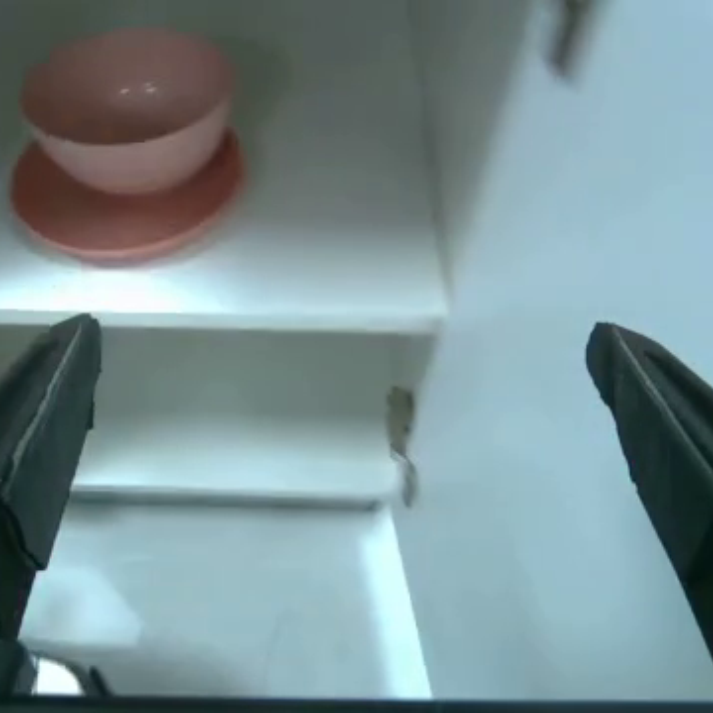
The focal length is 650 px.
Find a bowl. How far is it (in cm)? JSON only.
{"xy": [129, 90], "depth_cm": 49.9}
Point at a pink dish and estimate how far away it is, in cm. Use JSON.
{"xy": [111, 228], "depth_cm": 44.2}
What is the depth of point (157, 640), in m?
0.693
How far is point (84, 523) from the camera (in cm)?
76.5
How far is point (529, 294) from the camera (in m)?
0.306
